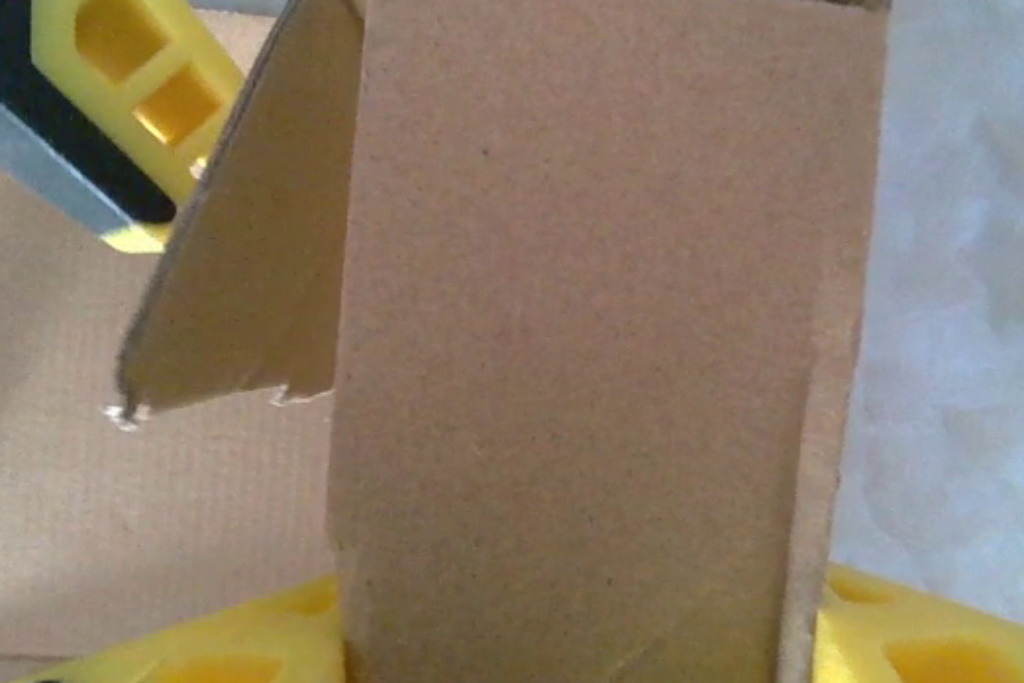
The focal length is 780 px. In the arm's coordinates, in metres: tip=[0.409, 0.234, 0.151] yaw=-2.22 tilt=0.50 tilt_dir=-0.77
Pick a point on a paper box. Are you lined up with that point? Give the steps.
Paper box: at (587, 320)
Going straight down, the gripper lands at: (572, 600)
Gap right in the image ~ -0.001 m
Gap up in the image ~ 0.033 m
Image right, in the arm's axes = (cos(yaw), sin(yaw)) = (cos(-2.22), sin(-2.22)) = (-0.605, -0.797)
Image up, in the arm's axes = (-sin(yaw), cos(yaw)) = (0.797, -0.605)
Move = gap right * image right + gap up * image up = -0.001 * (-0.605, -0.797) + 0.033 * (0.797, -0.605) = (0.027, -0.019) m
Target = tip + move = (0.409, 0.234) + (0.027, -0.019) = (0.436, 0.215) m
Distance to move = sqrt(0.027**2 + (-0.019)**2) = 0.033 m
Lined up (within 0.02 m)? 0.033 >= 0.02, so no
